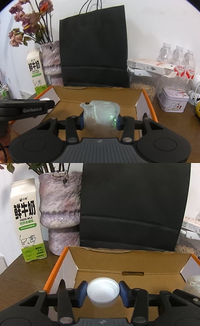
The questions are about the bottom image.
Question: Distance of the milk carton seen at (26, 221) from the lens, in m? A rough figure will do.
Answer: Looks like 0.29 m.

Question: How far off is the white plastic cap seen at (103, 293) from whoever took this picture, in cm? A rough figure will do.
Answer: 13 cm from the camera.

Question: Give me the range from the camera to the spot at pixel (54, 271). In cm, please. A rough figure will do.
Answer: 20 cm.

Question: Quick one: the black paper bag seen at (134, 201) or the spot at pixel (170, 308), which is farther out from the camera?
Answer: The black paper bag seen at (134, 201) is further.

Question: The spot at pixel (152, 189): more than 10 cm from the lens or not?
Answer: Yes

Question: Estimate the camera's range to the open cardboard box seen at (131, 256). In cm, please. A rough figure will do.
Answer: It's roughly 28 cm from the lens.

